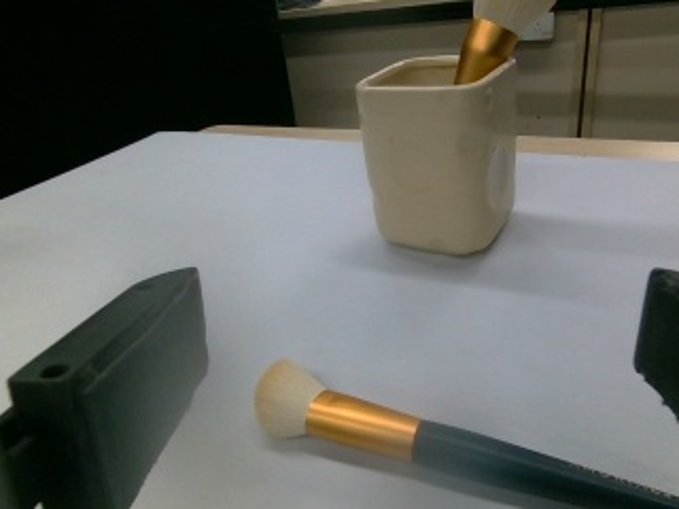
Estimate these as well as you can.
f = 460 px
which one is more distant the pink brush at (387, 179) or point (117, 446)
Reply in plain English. I can't tell, because I don't see any pink brush.
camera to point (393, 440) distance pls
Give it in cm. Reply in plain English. The depth is 17.7 cm.
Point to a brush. (429, 435)
